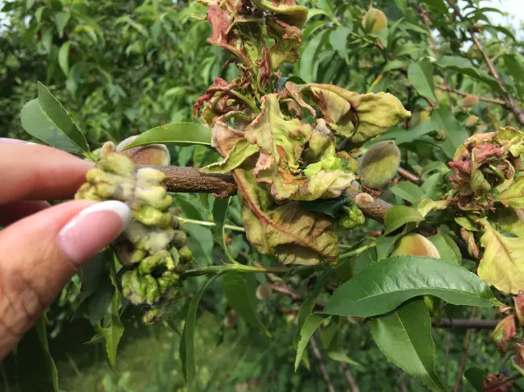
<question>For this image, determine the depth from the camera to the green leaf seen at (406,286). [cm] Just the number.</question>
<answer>15</answer>
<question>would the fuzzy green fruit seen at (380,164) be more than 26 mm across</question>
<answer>nope</answer>
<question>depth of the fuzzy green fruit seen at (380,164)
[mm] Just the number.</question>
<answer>179</answer>
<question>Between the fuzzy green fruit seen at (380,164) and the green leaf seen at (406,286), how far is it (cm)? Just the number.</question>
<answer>4</answer>
